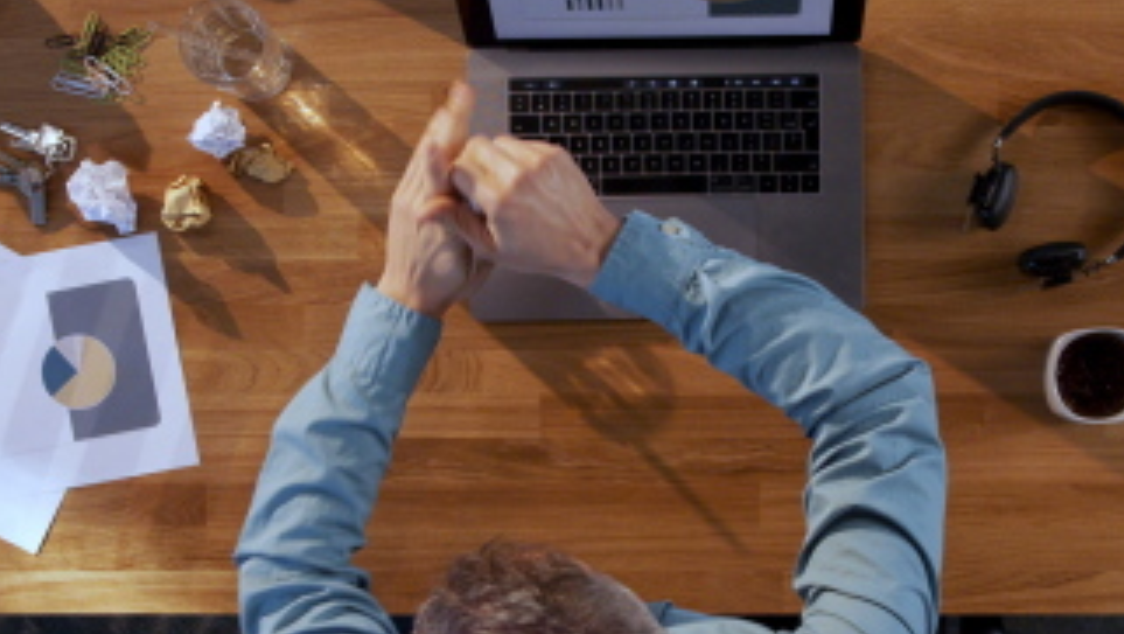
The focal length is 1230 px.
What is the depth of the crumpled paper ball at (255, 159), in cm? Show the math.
Edge pixels: (247, 142), (282, 183)
True size: about 5.4 cm
Apparent size = sqrt((282 - 247)^2 + (183 - 142)^2) = 54 px
Distance = focal length * true size / apparent size = 1230 * 5.4 / 54 = 123.0 cm
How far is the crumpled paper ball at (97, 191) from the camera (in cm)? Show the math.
Edge pixels: (117, 160), (117, 233)
True size: about 7.3 cm
Apparent size = 233 - 160 = 73 px
Distance = focal length * true size / apparent size = 1230 * 7.3 / 73 = 123.0 cm
